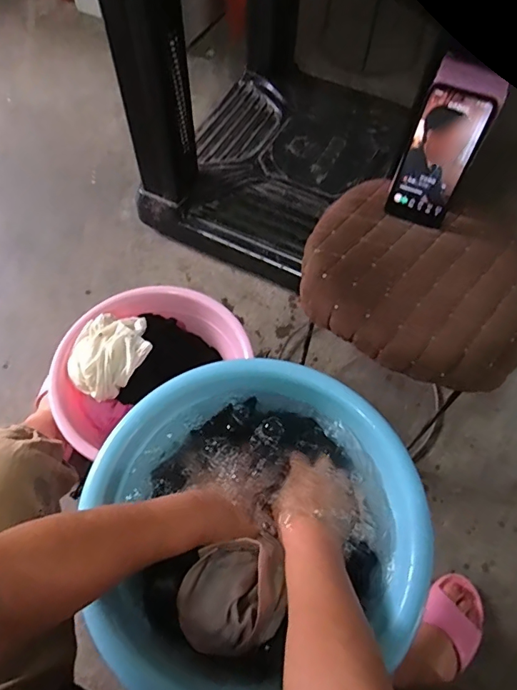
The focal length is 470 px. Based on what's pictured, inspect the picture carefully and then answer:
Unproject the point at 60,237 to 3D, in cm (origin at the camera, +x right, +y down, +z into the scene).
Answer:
(-47.9, -26.0, 113.1)

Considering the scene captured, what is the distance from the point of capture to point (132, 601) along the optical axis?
0.463 m

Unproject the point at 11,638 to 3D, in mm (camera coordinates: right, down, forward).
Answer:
(-168, 200, 319)

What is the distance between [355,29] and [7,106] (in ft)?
3.412

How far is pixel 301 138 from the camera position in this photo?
1.164 m

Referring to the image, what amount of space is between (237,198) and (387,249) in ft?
1.941

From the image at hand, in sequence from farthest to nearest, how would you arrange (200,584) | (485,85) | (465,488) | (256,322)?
(256,322) > (465,488) > (485,85) > (200,584)

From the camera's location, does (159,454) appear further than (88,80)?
No

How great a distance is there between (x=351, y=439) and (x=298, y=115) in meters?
0.975

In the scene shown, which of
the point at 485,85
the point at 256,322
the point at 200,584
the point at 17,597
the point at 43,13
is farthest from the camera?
the point at 43,13

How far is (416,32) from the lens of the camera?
1.327 metres

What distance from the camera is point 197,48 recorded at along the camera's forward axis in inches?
59.47

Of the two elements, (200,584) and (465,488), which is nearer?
(200,584)

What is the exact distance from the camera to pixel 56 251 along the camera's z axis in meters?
1.118

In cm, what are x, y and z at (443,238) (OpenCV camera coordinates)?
(23.9, -13.7, 60.6)

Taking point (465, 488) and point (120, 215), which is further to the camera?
point (120, 215)

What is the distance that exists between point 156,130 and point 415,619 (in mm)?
899

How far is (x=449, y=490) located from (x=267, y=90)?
1.069m

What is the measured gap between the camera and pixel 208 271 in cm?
112.0

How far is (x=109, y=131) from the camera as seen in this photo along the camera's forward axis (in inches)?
52.61

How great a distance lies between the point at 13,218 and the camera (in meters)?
1.167

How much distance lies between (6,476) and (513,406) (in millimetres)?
905

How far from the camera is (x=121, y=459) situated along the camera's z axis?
0.504 m
